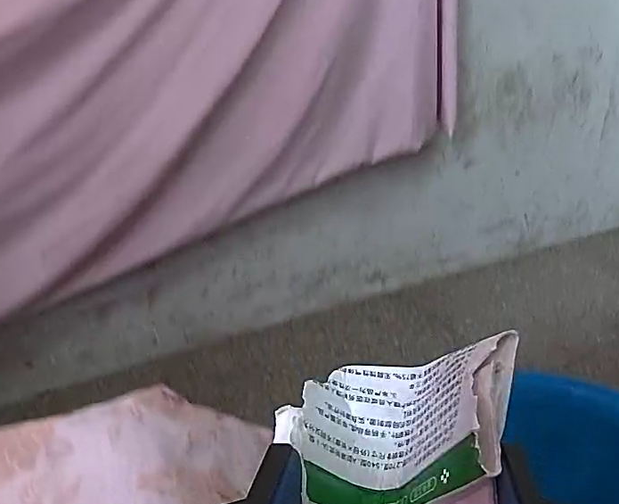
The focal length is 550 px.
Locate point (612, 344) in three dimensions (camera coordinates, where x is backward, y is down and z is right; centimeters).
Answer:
(-108.6, 19.8, 67.9)

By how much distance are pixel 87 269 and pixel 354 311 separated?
2.025 feet

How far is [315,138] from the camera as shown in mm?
1046

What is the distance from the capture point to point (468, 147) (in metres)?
1.281

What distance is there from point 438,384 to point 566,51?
1.456 metres

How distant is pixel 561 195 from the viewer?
1.476 m

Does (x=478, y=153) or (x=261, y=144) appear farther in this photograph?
(x=478, y=153)

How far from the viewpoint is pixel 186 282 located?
44.00 inches

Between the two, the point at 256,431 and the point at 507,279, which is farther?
the point at 507,279

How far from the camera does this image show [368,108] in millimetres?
1062

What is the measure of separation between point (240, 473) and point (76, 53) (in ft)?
2.571

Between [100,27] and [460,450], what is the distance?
92.2 centimetres

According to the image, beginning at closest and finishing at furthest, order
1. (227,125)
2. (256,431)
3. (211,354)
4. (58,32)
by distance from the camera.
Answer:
(256,431), (58,32), (227,125), (211,354)

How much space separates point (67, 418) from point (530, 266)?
1.365 meters

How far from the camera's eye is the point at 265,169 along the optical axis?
1.016 metres

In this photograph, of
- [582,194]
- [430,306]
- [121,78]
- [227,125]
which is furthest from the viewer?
[582,194]

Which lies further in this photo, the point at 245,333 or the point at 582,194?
the point at 582,194

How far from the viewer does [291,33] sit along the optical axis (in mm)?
942

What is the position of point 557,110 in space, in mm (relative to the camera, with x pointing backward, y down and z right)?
(-1347, -403, 656)

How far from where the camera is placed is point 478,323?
3.928 feet

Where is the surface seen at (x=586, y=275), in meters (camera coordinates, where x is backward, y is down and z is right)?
(-1.382, 0.051, 0.765)

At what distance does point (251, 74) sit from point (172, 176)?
8.92 inches

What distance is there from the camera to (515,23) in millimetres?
1195
